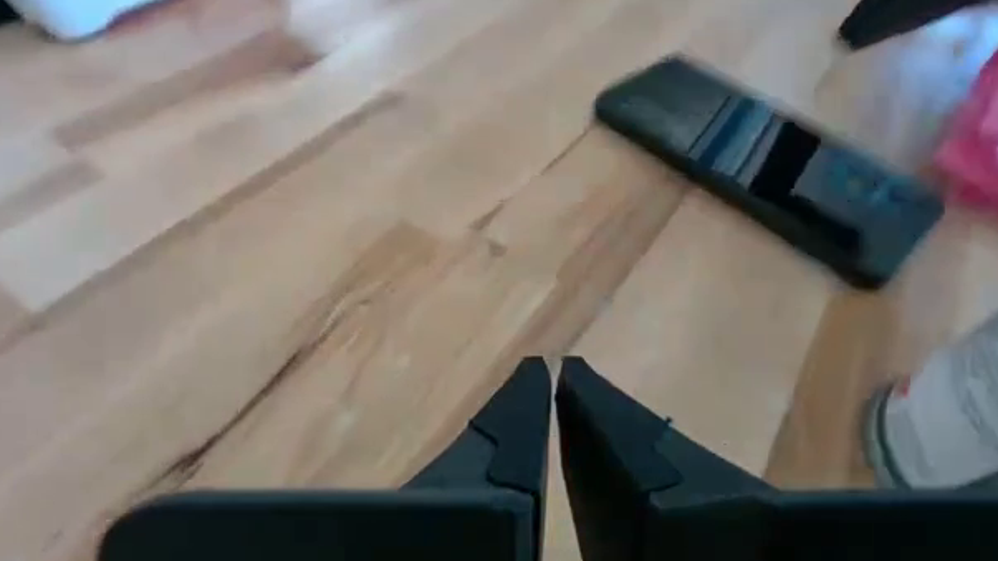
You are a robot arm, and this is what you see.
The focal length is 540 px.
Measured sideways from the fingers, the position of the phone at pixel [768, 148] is 4in to the right.
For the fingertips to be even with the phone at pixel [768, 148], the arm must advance 7in.
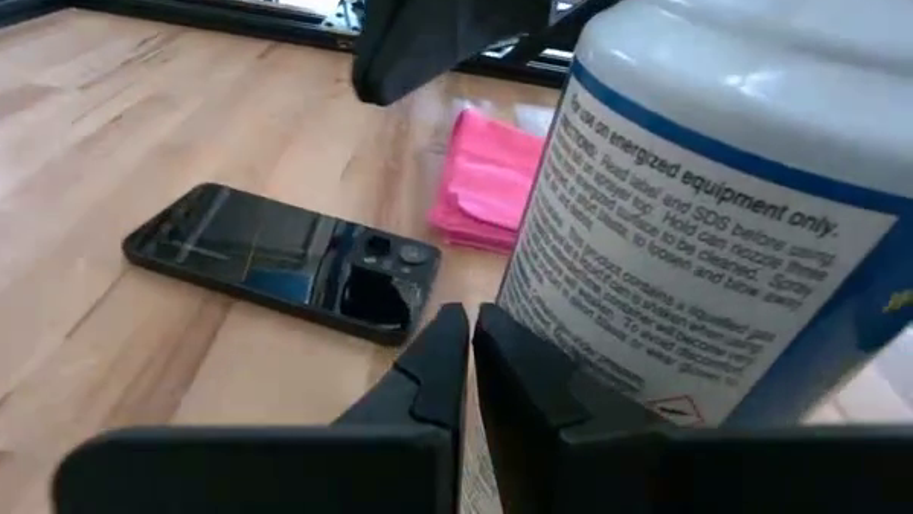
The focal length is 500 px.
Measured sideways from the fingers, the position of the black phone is 3in to the left.
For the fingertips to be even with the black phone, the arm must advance 5in.
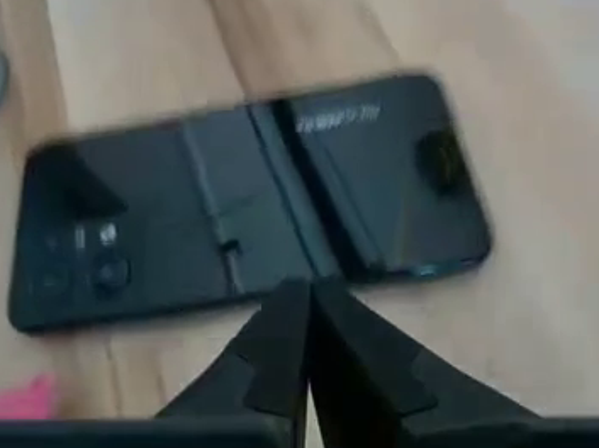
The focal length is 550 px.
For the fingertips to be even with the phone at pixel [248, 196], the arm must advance 3in.
